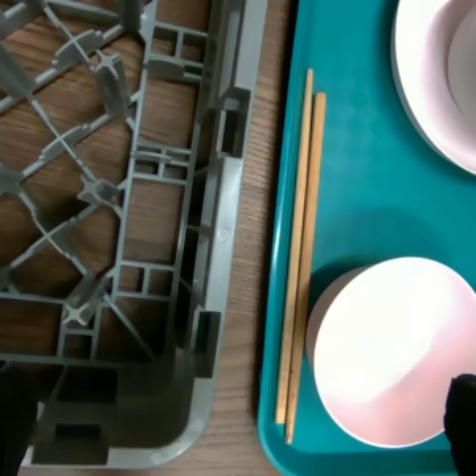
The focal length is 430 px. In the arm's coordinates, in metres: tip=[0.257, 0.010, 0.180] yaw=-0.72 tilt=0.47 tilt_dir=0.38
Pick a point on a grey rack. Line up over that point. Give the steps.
Grey rack: pixel (222, 265)
Where the gripper would land: (188, 300)
Error right in the image ≈ 0.011 m
Error up in the image ≈ 0.019 m
Image right, in the arm's axes = (cos(yaw), sin(yaw)) = (cos(-0.72), sin(-0.72)) = (0.752, -0.659)
Image up, in the arm's axes = (-sin(yaw), cos(yaw)) = (0.659, 0.752)
Move = error right * image right + error up * image up = 0.011 * (0.752, -0.659) + 0.019 * (0.659, 0.752) = (0.021, 0.007) m
Target = tip + move = (0.257, 0.010) + (0.021, 0.007) = (0.278, 0.017) m
Distance to move = sqrt(0.021^2 + 0.007^2) = 0.022 m
Already lined up (within 0.02 m)? 0.022 >= 0.02, so no
